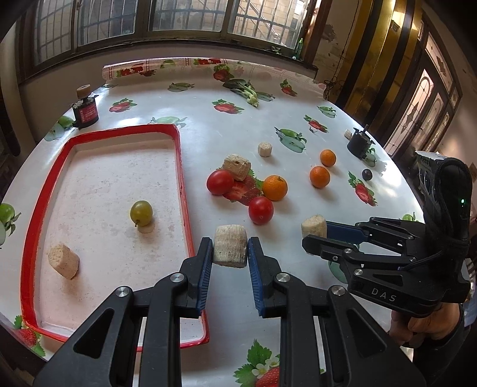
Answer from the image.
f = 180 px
The real width of the beige crumbly chunk located at (231, 237) is roughly 22 millimeters.
Of the two, the beige crumbly chunk located at (231, 237) and the red-rimmed tray, the farther is the red-rimmed tray.
